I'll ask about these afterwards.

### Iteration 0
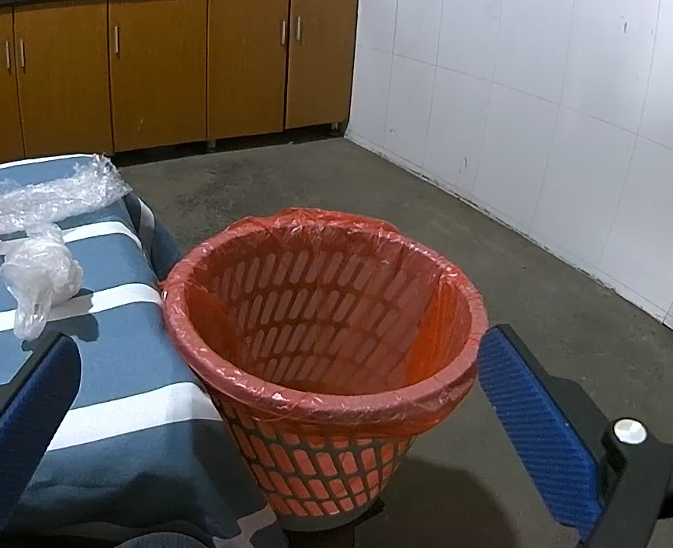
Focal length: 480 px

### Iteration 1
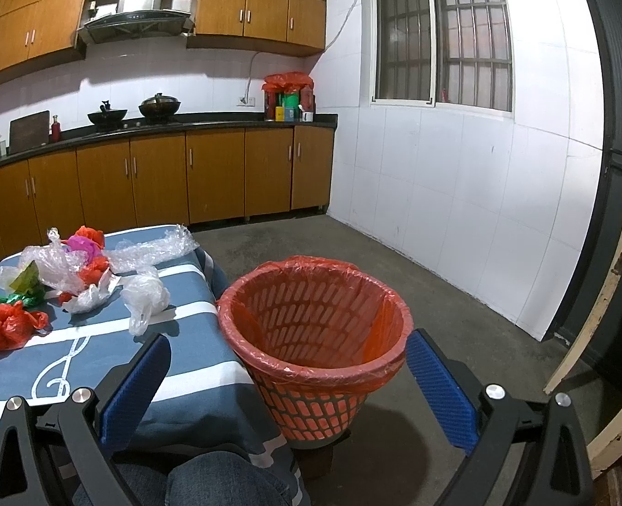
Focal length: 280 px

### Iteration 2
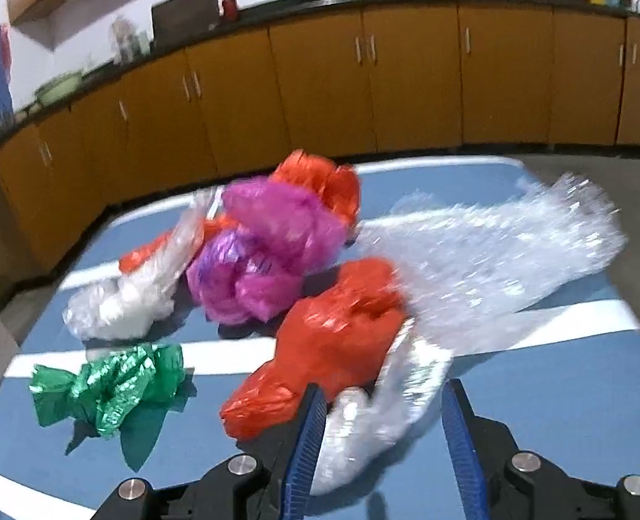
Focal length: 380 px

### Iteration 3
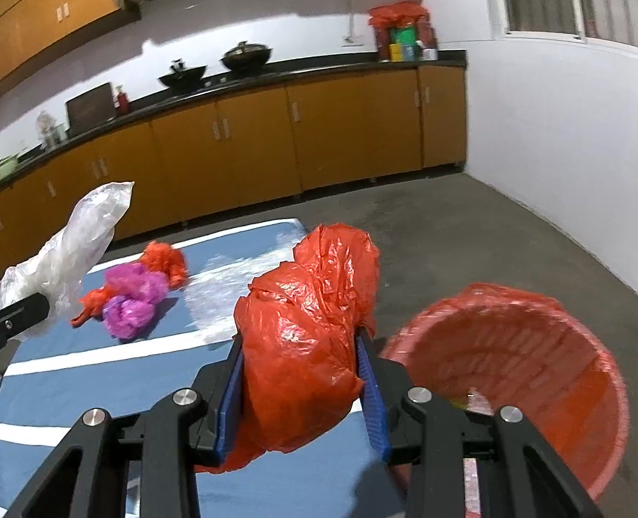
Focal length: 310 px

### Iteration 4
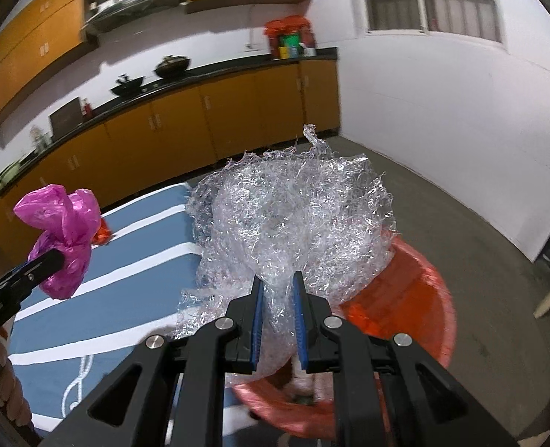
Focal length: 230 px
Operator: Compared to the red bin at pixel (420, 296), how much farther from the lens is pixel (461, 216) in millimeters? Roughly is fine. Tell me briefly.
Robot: Roughly 702 millimetres farther from the camera.
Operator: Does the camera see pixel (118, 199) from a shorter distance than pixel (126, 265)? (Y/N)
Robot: N
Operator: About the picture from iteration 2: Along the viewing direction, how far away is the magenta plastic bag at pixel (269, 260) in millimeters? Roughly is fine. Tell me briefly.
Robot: Approximately 246 millimetres.
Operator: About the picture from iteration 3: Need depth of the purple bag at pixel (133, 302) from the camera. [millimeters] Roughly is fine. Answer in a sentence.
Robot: It's roughly 358 millimetres from the lens.
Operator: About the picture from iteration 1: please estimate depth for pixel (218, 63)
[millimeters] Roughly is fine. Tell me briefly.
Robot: Roughly 1887 millimetres from the viewpoint.
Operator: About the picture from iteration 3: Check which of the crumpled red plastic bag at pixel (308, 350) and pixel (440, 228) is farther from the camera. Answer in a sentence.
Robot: Pixel (440, 228) sits farther back.
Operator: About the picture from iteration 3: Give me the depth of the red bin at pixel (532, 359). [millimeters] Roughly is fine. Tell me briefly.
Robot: 322 millimetres or so.
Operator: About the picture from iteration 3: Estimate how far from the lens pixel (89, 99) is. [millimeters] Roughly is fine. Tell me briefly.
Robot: Looks like 1532 millimetres.
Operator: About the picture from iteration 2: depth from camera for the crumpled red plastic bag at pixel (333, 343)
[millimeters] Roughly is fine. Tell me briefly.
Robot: 172 millimetres, roughly.
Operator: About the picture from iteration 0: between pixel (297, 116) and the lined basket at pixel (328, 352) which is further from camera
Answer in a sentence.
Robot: Pixel (297, 116) is farther.
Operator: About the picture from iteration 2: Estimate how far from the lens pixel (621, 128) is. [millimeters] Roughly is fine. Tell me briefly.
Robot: 1299 millimetres from the camera.
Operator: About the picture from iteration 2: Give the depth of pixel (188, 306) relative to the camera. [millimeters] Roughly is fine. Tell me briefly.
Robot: 288 millimetres from the camera.
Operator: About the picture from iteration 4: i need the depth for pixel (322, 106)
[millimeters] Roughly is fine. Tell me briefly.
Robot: Looks like 1746 millimetres.
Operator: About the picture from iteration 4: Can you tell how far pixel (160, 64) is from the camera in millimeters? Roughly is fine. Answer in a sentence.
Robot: It's roughly 1262 millimetres from the lens.
